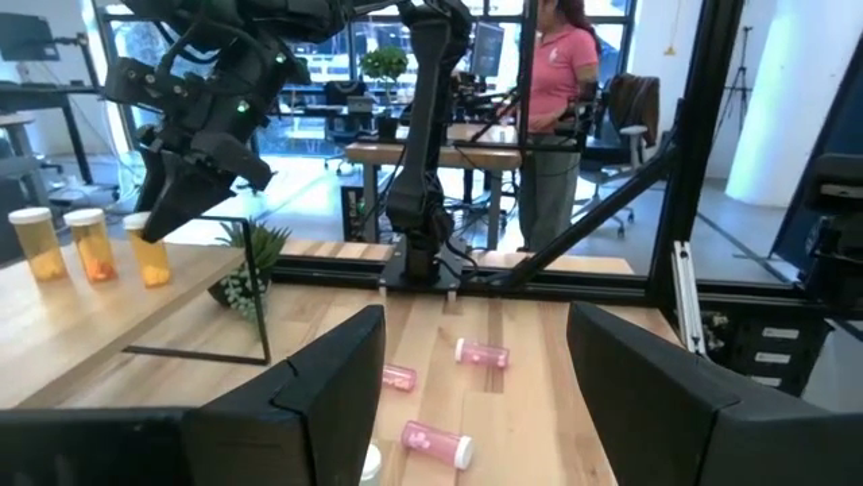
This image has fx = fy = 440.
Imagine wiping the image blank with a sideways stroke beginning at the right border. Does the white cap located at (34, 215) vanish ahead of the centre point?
no
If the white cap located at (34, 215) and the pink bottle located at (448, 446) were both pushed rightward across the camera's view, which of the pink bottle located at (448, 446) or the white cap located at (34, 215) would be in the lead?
the pink bottle
